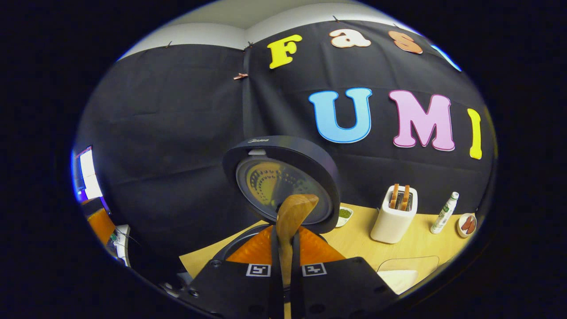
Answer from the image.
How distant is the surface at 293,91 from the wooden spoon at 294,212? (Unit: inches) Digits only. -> 31.5
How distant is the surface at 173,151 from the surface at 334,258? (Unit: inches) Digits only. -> 37.3
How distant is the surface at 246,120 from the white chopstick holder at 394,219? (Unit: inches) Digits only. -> 37.8
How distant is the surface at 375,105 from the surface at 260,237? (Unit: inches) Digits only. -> 27.8
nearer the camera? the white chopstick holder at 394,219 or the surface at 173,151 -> white chopstick holder at 394,219
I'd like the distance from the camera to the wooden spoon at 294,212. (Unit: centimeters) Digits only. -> 10.4
